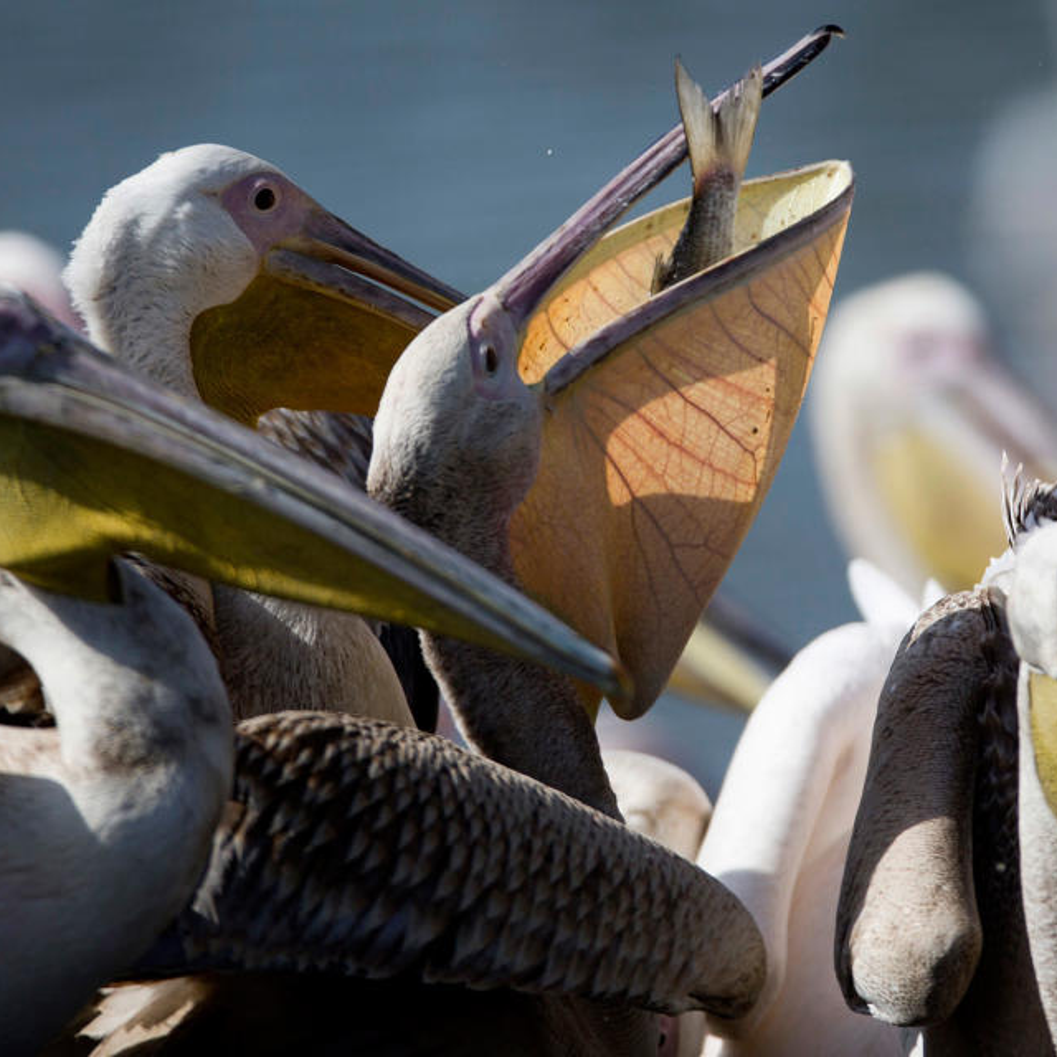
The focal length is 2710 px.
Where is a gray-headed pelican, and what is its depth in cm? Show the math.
Pixel: (613, 431)
Endpoints: (468, 735), (811, 35)
Apparent span = √((811 - 468)² + (735 - 35)²) = 780 px
Physical span ≈ 44.0 cm
Distance = focal length × physical span / apparent span = 2710 × 44.0 / 780 = 152.9 cm
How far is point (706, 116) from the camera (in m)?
1.54
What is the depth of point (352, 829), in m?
1.30
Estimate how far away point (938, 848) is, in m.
1.34
